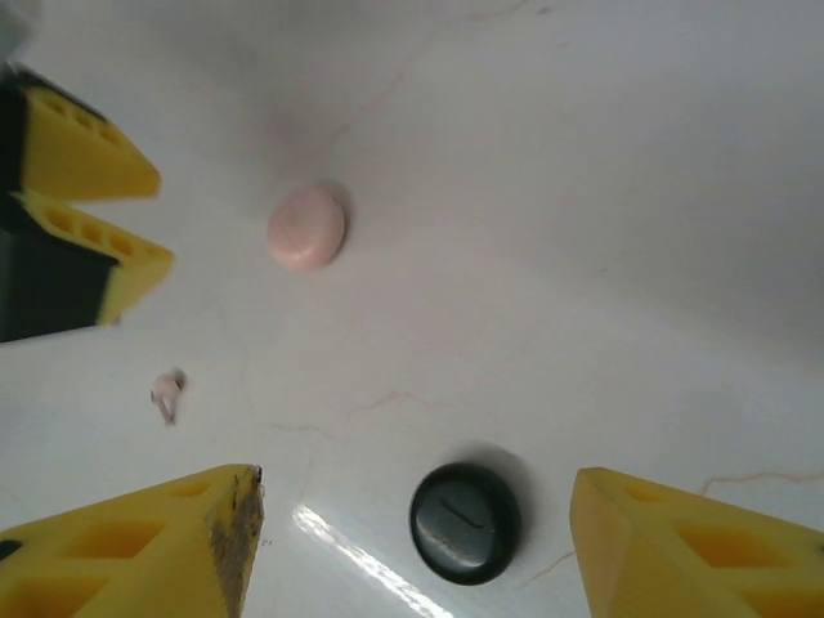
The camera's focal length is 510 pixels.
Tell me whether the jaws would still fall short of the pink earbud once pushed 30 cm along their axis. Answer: no
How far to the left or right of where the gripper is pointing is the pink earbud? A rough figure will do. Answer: left 16 cm
